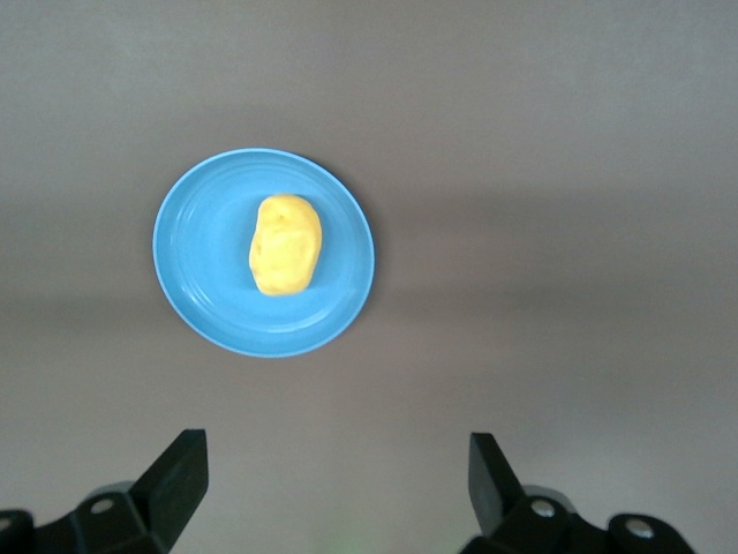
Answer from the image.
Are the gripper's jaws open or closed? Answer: Open
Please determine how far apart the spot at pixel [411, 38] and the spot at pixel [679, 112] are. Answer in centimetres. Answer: roughly 24.8 cm
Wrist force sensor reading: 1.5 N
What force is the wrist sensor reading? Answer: 1.5 N
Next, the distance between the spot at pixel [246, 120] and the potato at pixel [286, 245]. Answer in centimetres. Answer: roughly 11.6 cm
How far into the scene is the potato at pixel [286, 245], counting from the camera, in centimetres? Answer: roughly 37.0 cm
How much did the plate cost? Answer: Can't tell from the photo
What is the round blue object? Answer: A plate
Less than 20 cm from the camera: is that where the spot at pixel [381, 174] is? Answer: no
